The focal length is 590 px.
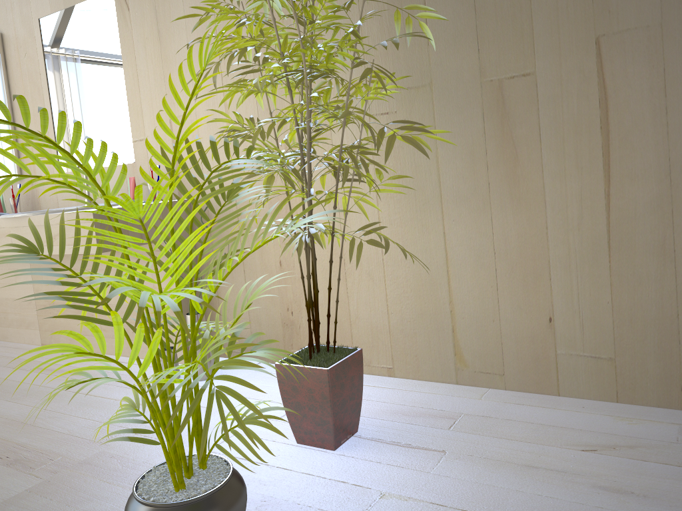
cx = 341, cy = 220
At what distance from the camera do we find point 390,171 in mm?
2242

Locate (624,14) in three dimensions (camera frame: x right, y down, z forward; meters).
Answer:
(0.85, -0.62, 1.77)

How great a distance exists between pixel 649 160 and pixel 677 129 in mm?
115

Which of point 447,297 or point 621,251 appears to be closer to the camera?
point 621,251

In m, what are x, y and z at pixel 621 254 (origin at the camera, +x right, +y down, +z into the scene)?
(0.88, 0.11, 1.85)

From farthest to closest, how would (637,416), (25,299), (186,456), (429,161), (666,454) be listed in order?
(25,299)
(429,161)
(637,416)
(666,454)
(186,456)

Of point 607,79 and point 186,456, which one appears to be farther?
point 607,79

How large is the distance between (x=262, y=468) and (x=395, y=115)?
1293 mm

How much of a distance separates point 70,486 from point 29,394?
1034 mm

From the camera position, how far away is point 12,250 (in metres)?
1.30

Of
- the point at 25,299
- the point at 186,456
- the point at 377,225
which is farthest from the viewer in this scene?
the point at 25,299

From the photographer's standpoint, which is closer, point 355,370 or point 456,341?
point 355,370

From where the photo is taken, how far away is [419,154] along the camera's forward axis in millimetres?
2172

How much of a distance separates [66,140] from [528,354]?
267 cm

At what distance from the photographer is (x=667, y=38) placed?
1.72 metres

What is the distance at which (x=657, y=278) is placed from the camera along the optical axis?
1805mm

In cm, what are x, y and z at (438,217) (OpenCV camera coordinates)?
(36, -1, 216)

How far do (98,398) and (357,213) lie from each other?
4.31ft

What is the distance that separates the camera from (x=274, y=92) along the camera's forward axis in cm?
188

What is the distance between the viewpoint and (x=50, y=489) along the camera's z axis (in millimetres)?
1708

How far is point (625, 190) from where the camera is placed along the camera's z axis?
1824 millimetres

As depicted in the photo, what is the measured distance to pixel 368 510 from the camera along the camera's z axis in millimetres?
1442

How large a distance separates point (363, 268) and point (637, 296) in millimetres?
983
